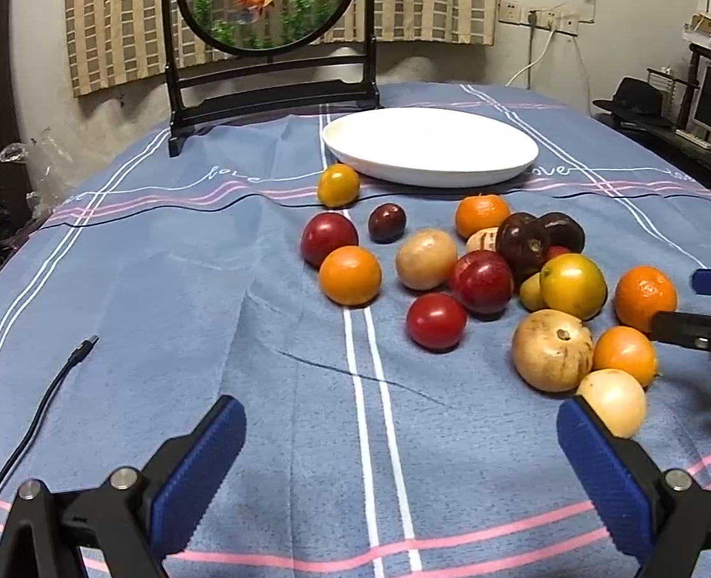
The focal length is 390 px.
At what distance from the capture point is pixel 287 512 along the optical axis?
0.138 metres

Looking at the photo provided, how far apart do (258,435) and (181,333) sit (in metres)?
0.098

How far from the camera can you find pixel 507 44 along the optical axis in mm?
1114

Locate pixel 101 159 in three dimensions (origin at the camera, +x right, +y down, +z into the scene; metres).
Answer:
(-1.003, -0.492, 1.209)

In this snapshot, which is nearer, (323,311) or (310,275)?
(323,311)

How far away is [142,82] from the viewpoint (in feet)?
3.553

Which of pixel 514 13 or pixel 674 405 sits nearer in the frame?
pixel 674 405

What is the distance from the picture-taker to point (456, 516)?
0.129 m

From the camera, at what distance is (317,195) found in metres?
0.381

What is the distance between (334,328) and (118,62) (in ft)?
4.271

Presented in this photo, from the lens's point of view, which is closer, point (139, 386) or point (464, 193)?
point (139, 386)

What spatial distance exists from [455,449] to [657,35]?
185.1 cm

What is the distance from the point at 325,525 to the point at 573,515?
0.101m

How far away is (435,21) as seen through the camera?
3.085 feet

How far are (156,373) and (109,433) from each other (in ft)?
0.160

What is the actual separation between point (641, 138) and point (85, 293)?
1.566 meters

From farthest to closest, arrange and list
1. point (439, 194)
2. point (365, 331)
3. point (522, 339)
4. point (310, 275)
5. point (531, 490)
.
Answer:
point (439, 194), point (310, 275), point (365, 331), point (522, 339), point (531, 490)

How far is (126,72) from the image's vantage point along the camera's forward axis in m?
0.974

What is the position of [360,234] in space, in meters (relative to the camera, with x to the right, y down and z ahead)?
(0.004, -0.046, 0.325)

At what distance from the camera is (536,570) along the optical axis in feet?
0.337

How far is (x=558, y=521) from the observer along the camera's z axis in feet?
0.386

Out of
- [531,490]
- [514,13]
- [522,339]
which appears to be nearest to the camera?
[531,490]

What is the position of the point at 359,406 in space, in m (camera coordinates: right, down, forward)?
(0.001, 0.058, 0.187)
